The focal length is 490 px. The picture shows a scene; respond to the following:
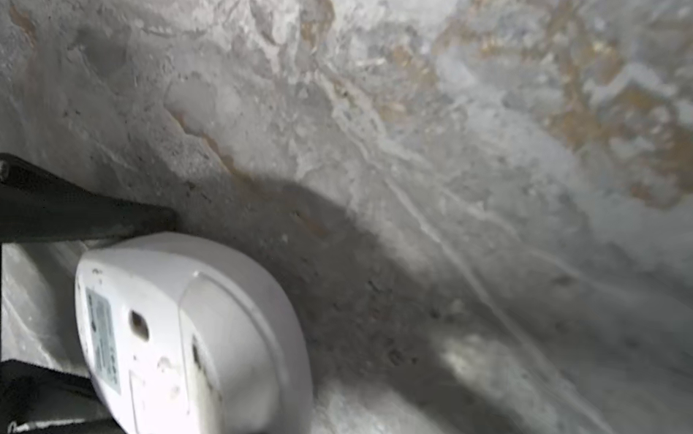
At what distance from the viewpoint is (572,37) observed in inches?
4.13

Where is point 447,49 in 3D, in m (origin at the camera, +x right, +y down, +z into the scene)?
(0.020, -0.034, 0.114)

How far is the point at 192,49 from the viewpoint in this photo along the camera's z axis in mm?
143

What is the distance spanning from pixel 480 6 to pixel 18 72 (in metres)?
0.190

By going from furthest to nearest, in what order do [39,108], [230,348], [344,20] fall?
[39,108], [344,20], [230,348]

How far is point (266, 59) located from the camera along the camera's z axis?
0.434 feet

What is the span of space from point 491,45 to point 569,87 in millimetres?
16

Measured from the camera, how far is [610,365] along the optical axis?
0.109 metres

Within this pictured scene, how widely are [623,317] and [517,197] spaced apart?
0.026 meters

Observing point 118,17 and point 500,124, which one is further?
point 118,17

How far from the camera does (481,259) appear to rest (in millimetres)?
116

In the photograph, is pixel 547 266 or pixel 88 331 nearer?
pixel 547 266

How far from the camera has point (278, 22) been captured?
130 mm

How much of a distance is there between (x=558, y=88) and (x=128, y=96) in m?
0.126

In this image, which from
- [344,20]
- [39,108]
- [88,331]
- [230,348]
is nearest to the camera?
[230,348]

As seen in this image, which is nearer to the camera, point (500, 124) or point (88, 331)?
point (500, 124)

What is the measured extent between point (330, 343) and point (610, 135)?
7.3cm

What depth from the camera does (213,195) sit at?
0.146 meters

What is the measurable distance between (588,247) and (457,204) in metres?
0.024

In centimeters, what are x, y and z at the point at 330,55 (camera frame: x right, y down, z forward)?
(-0.5, -3.8, 12.5)

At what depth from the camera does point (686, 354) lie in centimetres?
10.4

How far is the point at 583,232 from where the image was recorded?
10.8cm

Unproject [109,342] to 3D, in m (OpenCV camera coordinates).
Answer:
(-0.068, 0.034, 0.130)
